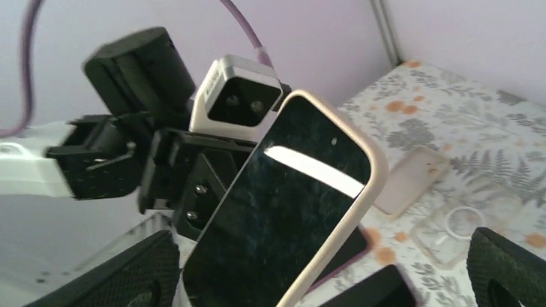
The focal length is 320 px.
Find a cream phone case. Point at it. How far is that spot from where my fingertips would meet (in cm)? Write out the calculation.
Where the fingertips would meet: pixel (325, 250), depth ≈ 9.5 cm
Cream phone case: pixel (420, 168), depth ≈ 56.8 cm
Ahead = object depth - fingertip depth = 56.8 - 9.5 = 47.3 cm
Right of the fingertips ≈ 17.6 cm
Down from the fingertips ≈ 2.4 cm
Total distance = sqrt(ahead^2 + right^2 + down^2) = sqrt(47.3^2 + 17.6^2 + 2.4^2) = 50.5 cm
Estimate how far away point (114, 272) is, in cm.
6.8
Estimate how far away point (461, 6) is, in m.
0.588
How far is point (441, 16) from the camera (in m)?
0.653
